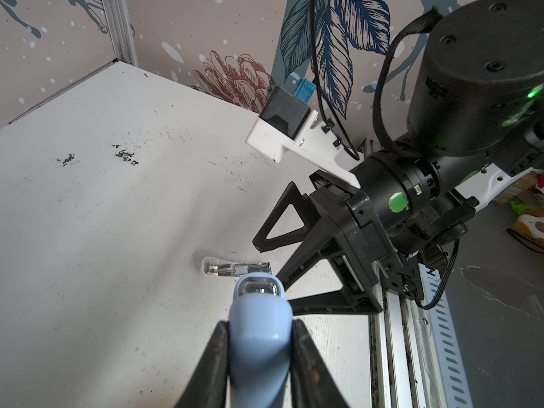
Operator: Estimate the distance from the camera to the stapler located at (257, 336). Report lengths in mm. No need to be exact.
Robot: About 78mm
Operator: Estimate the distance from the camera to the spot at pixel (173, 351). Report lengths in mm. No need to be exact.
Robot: About 277mm
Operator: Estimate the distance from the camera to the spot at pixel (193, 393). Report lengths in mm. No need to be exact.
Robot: About 60mm
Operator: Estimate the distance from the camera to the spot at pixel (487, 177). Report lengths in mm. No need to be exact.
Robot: About 317mm
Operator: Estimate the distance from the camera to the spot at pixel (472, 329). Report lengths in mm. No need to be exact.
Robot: About 398mm
